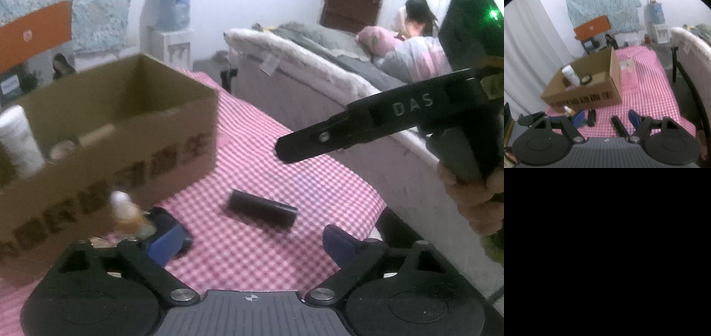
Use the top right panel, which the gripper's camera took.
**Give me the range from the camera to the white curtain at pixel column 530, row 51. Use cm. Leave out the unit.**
92.9

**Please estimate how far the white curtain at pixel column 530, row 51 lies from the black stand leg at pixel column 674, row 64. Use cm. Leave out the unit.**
168.6

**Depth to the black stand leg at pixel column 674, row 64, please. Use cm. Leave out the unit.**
65.1

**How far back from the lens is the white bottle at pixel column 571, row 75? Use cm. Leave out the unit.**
43.0

